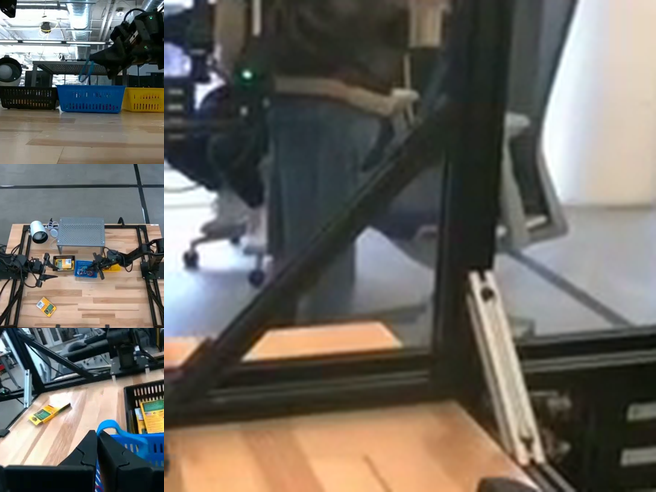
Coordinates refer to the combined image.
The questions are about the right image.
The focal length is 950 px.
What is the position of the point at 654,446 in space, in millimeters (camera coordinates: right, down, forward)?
(204, 173, 844)

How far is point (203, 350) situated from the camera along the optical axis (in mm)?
716

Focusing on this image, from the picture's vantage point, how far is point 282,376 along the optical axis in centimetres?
76.5

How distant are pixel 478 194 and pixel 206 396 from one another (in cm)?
25.6

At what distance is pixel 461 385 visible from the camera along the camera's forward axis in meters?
0.77

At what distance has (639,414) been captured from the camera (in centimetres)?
83.3

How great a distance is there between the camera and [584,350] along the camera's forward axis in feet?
2.77

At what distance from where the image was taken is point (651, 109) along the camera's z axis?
177.05 inches

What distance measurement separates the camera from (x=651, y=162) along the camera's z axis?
457.7cm

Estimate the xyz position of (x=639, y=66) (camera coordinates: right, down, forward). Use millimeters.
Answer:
(950, -754, 4419)

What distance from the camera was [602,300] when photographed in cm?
358.2

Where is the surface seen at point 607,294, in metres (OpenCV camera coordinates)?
(0.694, 0.186, 3.623)

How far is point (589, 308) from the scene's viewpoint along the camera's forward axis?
3475 mm
